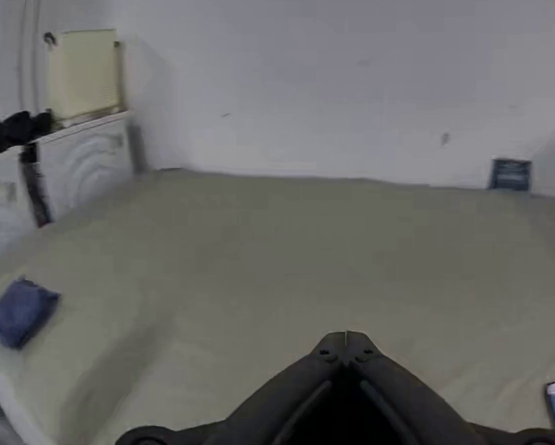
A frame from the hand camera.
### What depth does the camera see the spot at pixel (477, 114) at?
84.1 centimeters

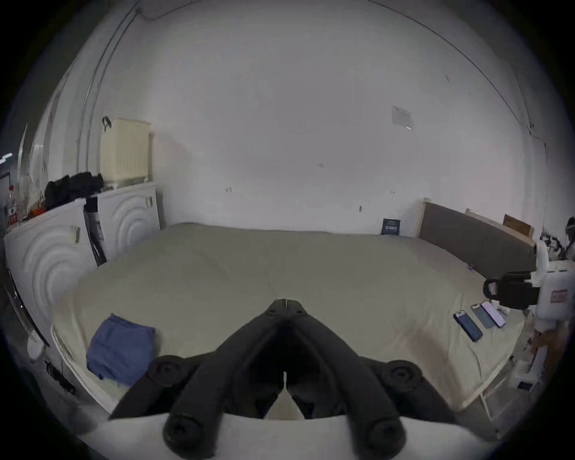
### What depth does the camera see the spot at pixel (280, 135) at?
103.0 centimeters

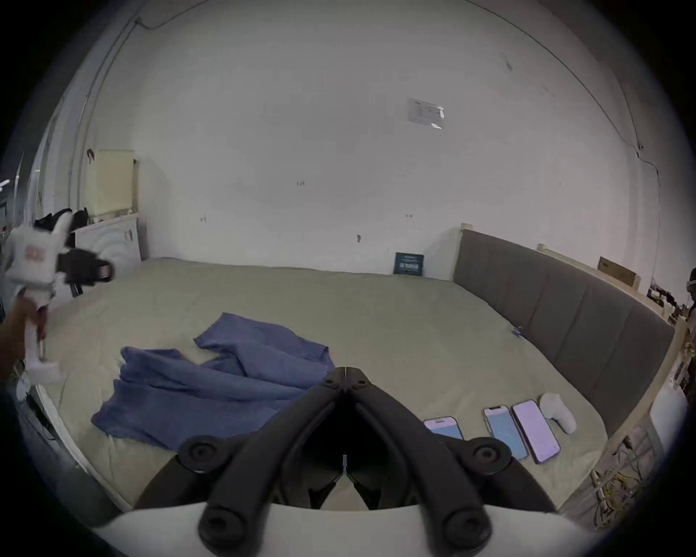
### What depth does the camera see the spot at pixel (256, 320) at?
58.7 centimeters

